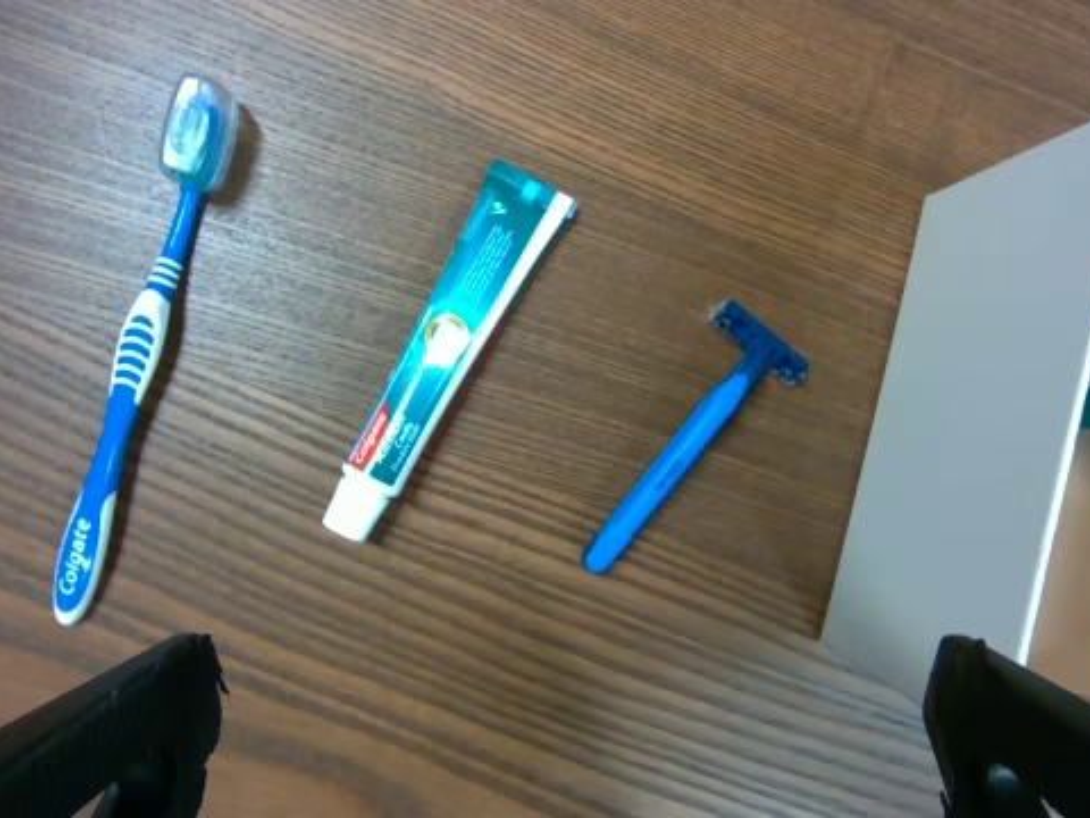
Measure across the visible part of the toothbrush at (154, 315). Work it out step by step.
Physical span ≈ 18.4 cm
Edges: (79, 618), (213, 80)
Span in the image = √((213 − 79)² + (618 − 80)²) = 554 px
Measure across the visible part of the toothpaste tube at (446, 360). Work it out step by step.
Physical span ≈ 14.2 cm
Edges: (357, 540), (537, 180)
Span in the image = √((537 − 357)² + (540 − 180)²) = 402 px
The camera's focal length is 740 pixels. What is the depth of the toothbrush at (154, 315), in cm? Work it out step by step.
Distance = focal length × physical span / span in the image = 740 × 18.4 / 554 = 24.6 cm
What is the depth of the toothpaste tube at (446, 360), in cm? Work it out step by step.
Distance = focal length × physical span / span in the image = 740 × 14.2 / 402 = 26.1 cm
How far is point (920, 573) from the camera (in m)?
0.24
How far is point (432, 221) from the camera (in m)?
0.27
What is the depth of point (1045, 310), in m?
0.21
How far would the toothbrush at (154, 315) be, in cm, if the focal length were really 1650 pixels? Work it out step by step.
Distance = focal length × physical span / span in the image = 1650 × 18.4 / 554 = 54.8 cm
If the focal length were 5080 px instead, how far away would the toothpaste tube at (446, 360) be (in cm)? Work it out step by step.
Distance = focal length × physical span / span in the image = 5080 × 14.2 / 402 = 179.4 cm
